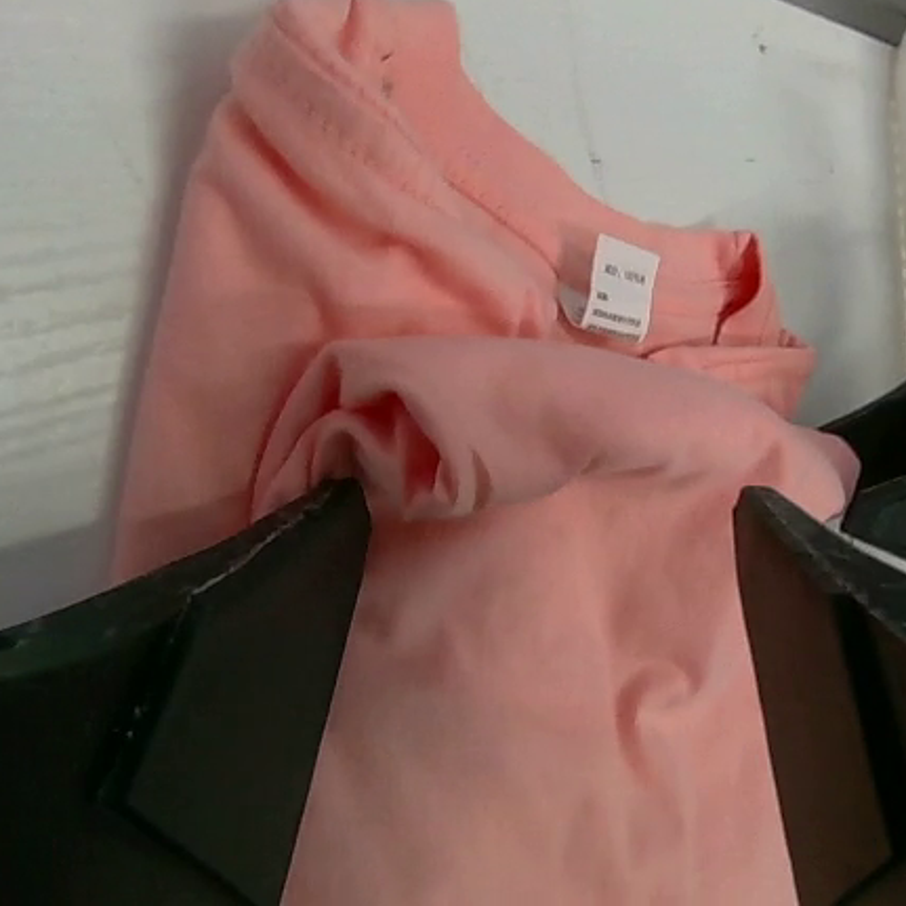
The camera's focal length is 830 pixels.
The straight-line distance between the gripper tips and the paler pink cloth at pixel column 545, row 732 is 5.9 cm.
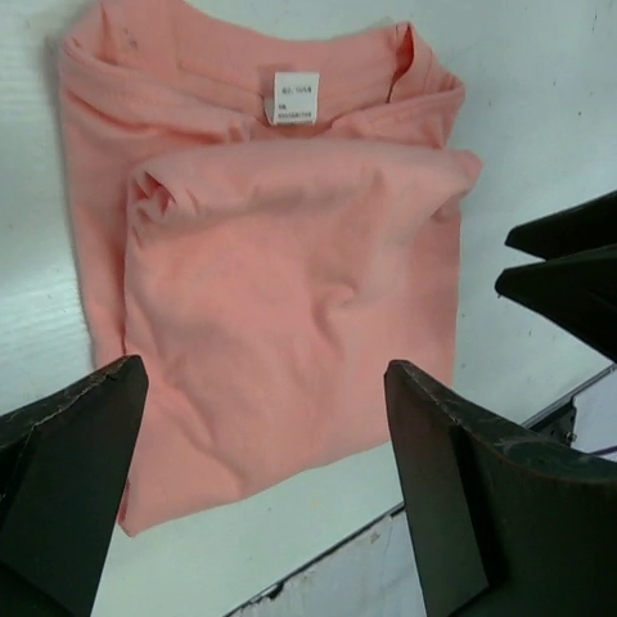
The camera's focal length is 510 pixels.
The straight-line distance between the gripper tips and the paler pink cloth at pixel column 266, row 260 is 11.0 cm.
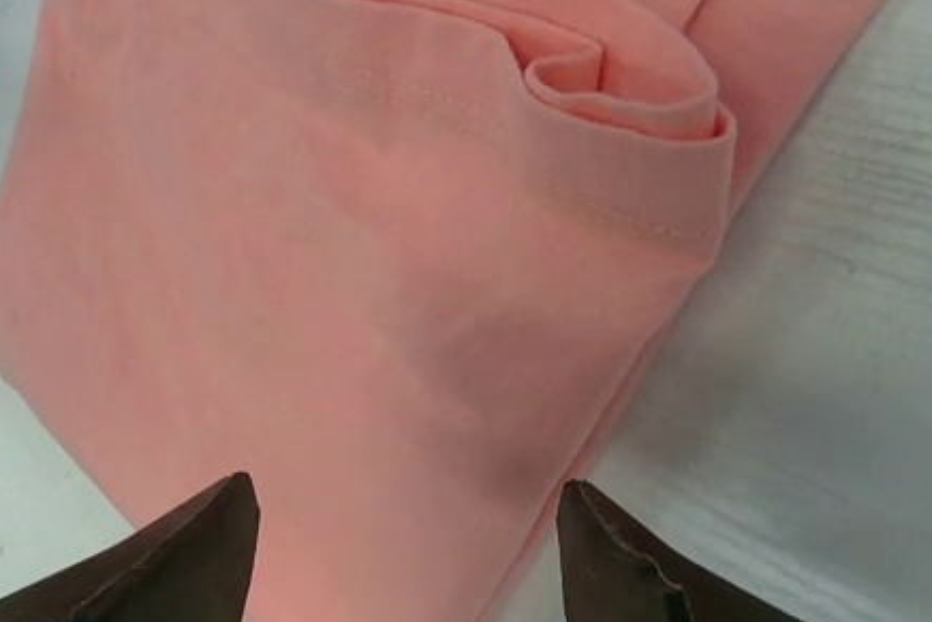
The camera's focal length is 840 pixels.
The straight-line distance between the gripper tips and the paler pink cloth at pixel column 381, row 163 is 9.1 cm.
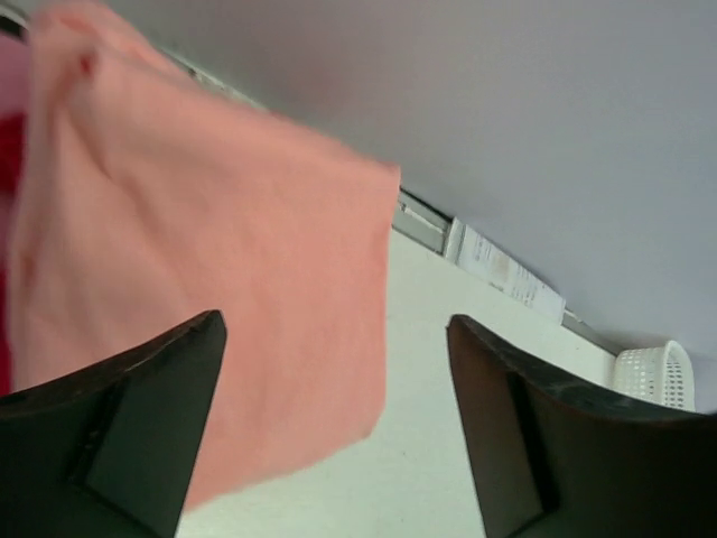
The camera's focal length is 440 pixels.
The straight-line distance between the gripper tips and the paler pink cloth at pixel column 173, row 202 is 11.3 cm.
